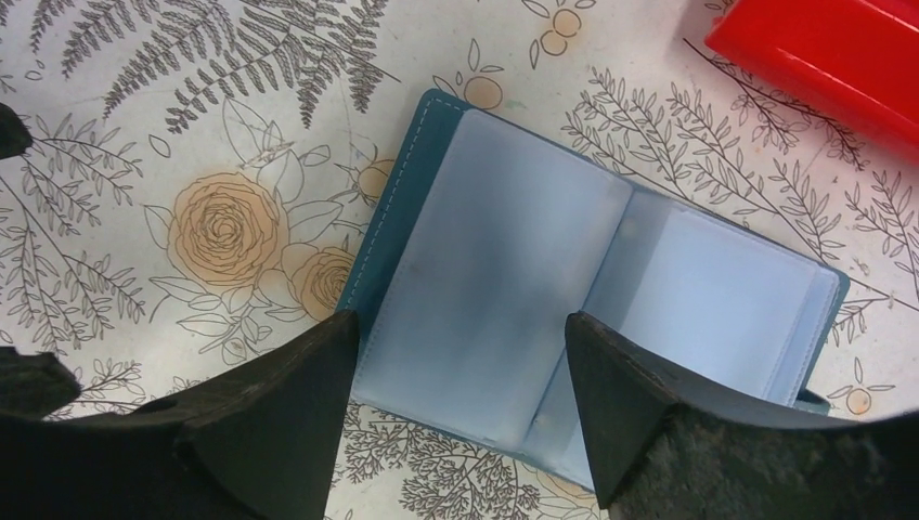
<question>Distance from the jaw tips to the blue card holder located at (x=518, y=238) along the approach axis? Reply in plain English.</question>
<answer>It's 0.7 in.</answer>
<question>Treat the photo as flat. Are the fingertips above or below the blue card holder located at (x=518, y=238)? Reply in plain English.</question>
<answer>The fingertips appear below the blue card holder located at (x=518, y=238) in the photo.</answer>
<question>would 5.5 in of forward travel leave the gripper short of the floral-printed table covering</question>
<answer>No.</answer>
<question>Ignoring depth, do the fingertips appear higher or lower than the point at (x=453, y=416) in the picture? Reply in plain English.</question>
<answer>In the picture, the fingertips appear higher than the point at (x=453, y=416).</answer>
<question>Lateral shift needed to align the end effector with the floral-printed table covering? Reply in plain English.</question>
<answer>Approximately 3.3 in to the left.</answer>
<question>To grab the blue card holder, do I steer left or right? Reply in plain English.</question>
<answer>Right, judging by the image.</answer>
